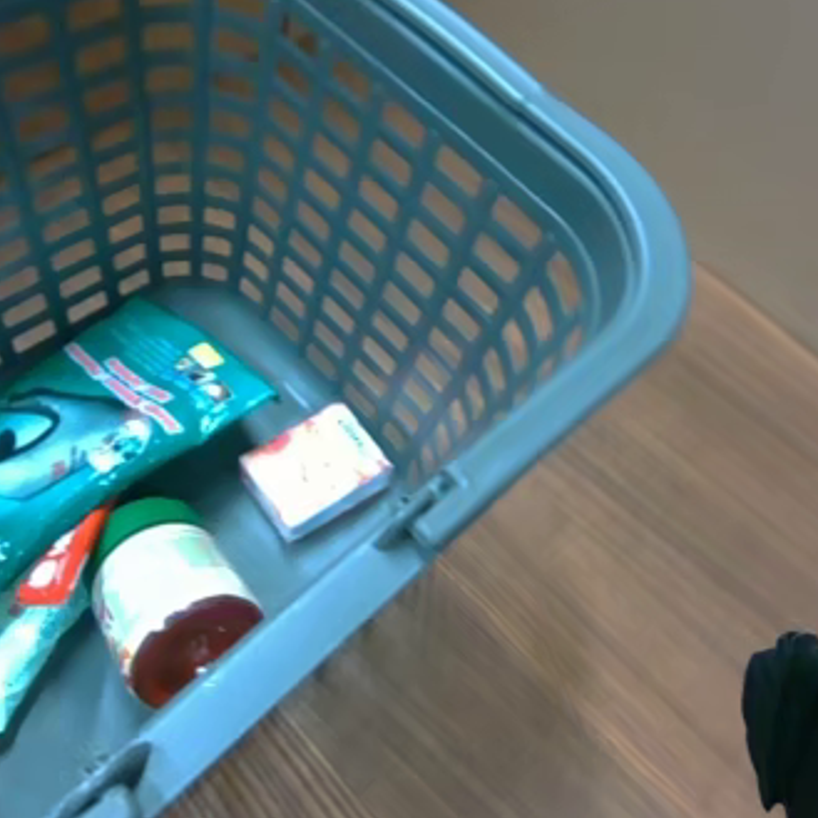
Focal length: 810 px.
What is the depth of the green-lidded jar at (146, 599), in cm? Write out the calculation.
Actual size ≈ 6.0 cm
Edges: (103, 630), (220, 550)
Apparent size = √((220 − 103)² + (630 − 550)²) = 142 px
Distance from the camera = focal length × actual size ÷ apparent size = 810 × 6.0 ÷ 142 = 34.2 cm
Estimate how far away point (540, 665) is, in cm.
48.6
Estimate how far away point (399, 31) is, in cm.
31.1
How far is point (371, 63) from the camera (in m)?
0.334
